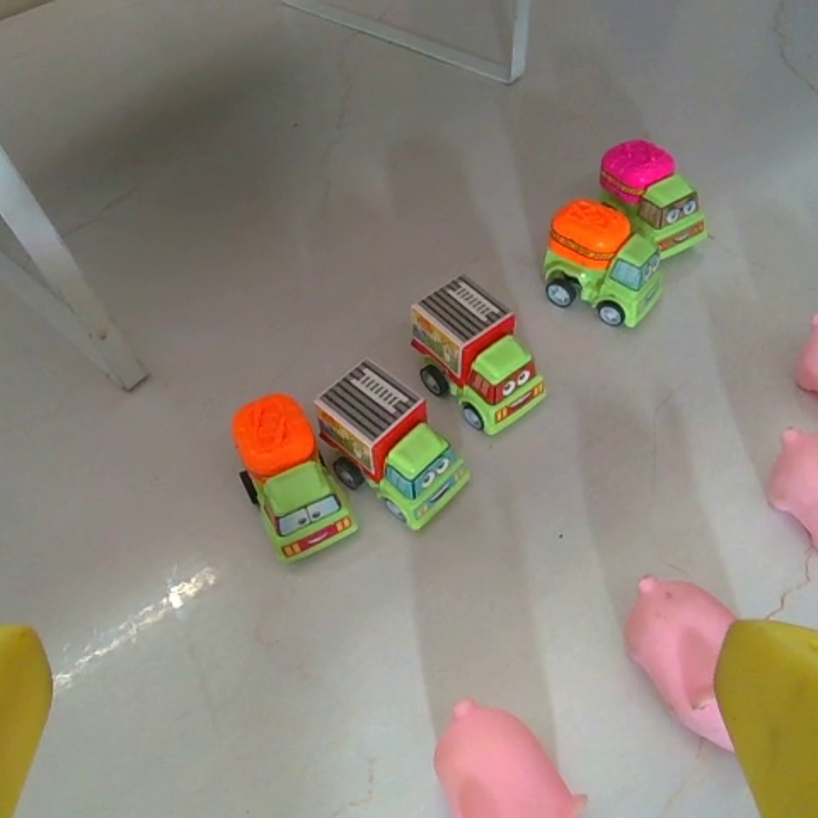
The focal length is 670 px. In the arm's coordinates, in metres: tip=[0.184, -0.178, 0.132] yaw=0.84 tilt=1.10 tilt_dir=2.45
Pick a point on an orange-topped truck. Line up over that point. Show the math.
Orange-topped truck: pixel (287, 481)
Where the gripper would land: (415, 787)
Error right in the image ≈ -0.037 m
Error up in the image ≈ 0.083 m
Image right, in the arm's axes = (cos(yaw), sin(yaw)) = (cos(0.84), sin(0.84)) = (0.667, 0.745)
Image up, in the arm's axes = (-sin(yaw), cos(yaw)) = (-0.745, 0.667)
Move = error right × image right + error up × image up = -0.037 × (0.667, 0.745) + 0.083 × (-0.745, 0.667) = (-0.087, 0.028) m
Target = tip + move = (0.184, -0.178) + (-0.087, 0.028) = (0.097, -0.150) m
Distance to move = √((-0.087)² + 0.028²) = 0.091 m
Lined up already (within 0.02 m)? 0.091 ≥ 0.02, so no
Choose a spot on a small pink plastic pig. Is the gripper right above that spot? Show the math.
Small pink plastic pig: pixel (677, 626)
Where the gripper would land: (415, 787)
Error right in the image ≈ 0.074 m
Error up in the image ≈ 0.034 m
Image right, in the arm's axes = (cos(yaw), sin(yaw)) = (cos(0.84), sin(0.84)) = (0.667, 0.745)
Image up, in the arm's axes = (-sin(yaw), cos(yaw)) = (-0.745, 0.667)
Move = error right × image right + error up × image up = 0.074 × (0.667, 0.745) + 0.034 × (-0.745, 0.667) = (0.024, 0.078) m
Target = tip + move = (0.184, -0.178) + (0.024, 0.078) = (0.208, -0.100) m
Distance to move = √(0.024² + 0.078²) = 0.082 m
Lined up (within 0.02 m)? 0.082 ≥ 0.02, so no
